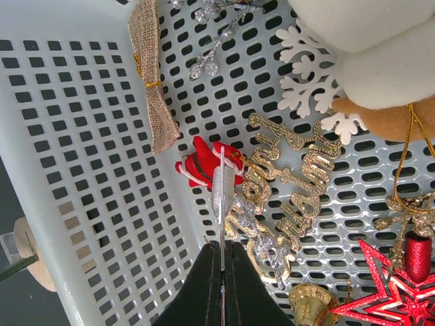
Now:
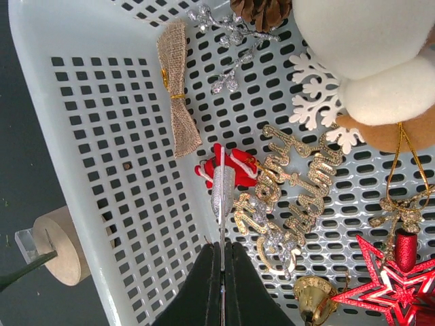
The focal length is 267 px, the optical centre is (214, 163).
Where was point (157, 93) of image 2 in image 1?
[131, 81]
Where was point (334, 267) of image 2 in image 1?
[333, 275]
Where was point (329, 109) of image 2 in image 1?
[324, 91]
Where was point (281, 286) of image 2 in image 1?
[275, 295]
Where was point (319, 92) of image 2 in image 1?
[312, 72]
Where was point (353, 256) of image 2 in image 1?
[355, 262]
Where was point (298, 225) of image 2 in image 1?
[291, 228]
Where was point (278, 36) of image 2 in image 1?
[262, 7]
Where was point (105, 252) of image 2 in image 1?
[70, 264]
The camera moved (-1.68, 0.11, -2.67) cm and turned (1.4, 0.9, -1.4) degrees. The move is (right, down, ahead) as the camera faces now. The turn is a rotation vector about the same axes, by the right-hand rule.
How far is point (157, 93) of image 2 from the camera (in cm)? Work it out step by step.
Match in image 1: (131, 81)
Lens distortion: small
With the camera's turn undone = (131, 81) rotated by (-1.4, -0.9, 1.4) degrees = (129, 86)
Shift in x = 129 - 157 = -28 px
Pixels from centre = 129 - 214 = -85 px
Depth = (focal length * move right - pixels from centre * move ahead) / shift = (267 * (-1.68) - (-85) * (-2.67)) / (-28) = (-448.56 - 226.95) / (-28) = -675.51 / (-28) = 24.1 cm
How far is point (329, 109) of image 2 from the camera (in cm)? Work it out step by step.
Match in image 1: (324, 91)
Lens distortion: small
With the camera's turn undone = (324, 91) rotated by (-1.4, -0.9, 1.4) degrees = (320, 101)
Shift in x = 320 - 329 = -9 px, too small to triangulate
Estimated depth: about 18.3 cm
